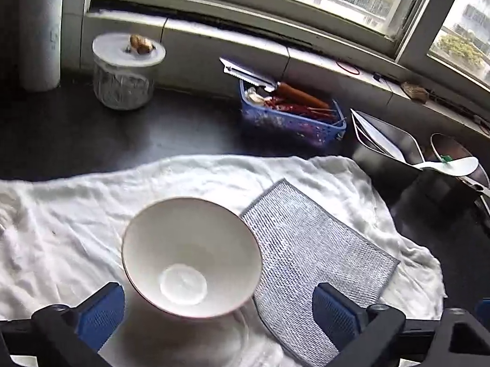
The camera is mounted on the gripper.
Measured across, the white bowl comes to 0.115m.
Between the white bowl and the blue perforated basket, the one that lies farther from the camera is the blue perforated basket.
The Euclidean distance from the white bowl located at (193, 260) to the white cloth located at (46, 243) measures 0.145m.
